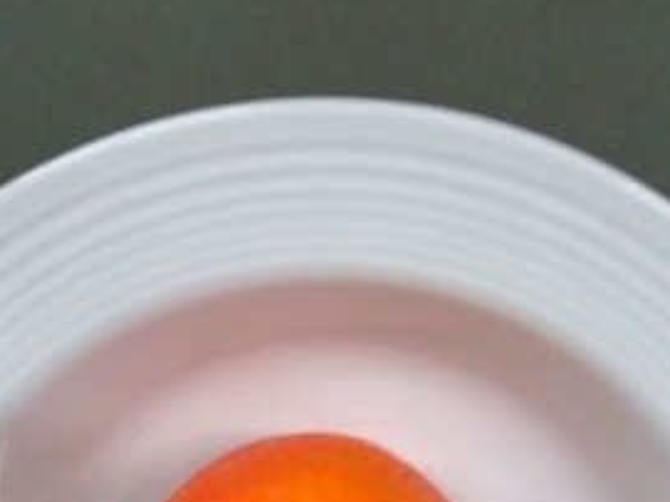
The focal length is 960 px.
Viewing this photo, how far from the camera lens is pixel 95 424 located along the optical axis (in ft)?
0.616

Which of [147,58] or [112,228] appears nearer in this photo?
[112,228]

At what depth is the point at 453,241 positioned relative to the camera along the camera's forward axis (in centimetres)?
17.5

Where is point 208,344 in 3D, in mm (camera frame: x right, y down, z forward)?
(-24, 18, 186)

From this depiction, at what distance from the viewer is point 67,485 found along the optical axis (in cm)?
19.1

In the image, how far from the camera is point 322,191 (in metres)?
0.174

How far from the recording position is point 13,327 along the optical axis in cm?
17.7

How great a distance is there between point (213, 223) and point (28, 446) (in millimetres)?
57

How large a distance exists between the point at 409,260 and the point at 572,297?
31mm

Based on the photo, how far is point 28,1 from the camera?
204 millimetres

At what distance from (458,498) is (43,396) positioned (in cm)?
8.4

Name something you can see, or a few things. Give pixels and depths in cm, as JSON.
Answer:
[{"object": "plate", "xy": [315, 206], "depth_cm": 17.4}]

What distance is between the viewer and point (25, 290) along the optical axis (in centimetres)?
17.6

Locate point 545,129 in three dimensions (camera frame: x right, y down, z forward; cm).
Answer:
(4.4, -2.5, 19.9)

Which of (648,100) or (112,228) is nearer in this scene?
(112,228)

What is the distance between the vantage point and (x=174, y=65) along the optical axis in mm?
203

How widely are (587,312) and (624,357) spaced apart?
11 mm
